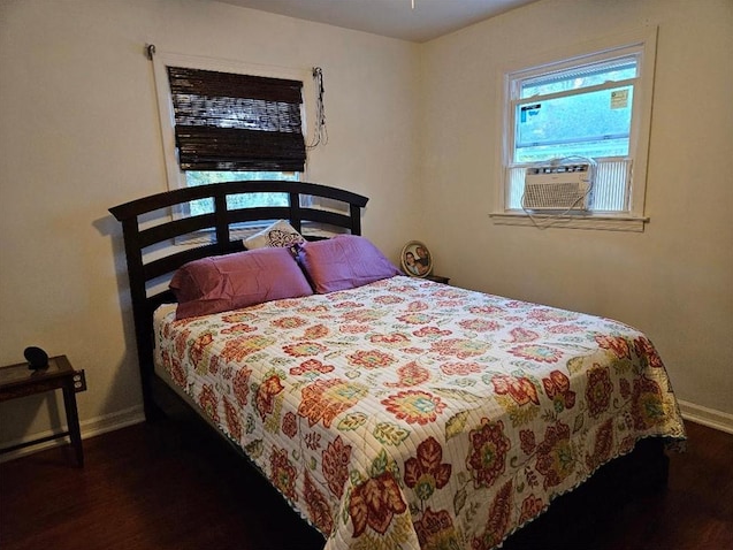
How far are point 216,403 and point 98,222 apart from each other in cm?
137

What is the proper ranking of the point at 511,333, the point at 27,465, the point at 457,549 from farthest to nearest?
the point at 27,465 → the point at 511,333 → the point at 457,549

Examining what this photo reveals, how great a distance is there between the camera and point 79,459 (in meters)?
2.33

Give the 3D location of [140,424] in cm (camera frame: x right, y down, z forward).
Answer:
(-135, 89, 280)

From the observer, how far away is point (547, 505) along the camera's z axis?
1.53 m

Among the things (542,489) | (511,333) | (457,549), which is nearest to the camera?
(457,549)

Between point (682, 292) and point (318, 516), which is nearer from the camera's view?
point (318, 516)

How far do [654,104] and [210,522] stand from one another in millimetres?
3006

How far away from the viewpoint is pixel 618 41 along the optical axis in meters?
2.63

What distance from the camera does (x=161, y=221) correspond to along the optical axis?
279cm

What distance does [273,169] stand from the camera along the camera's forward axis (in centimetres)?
316

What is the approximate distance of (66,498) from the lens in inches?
82.9

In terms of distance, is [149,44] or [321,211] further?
[321,211]

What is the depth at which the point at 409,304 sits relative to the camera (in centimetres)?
253

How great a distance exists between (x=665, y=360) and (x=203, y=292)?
262 cm

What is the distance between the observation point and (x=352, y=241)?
3113mm

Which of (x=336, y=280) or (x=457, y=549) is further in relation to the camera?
(x=336, y=280)

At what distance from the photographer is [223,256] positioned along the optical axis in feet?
8.86

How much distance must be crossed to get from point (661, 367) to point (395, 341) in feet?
3.57

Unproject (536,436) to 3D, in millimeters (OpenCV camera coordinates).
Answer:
(543, 515, 1489)

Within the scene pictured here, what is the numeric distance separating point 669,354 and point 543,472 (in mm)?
1648

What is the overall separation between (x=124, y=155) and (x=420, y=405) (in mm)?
2244

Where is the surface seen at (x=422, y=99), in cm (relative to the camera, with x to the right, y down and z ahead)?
(47, -146, 389)
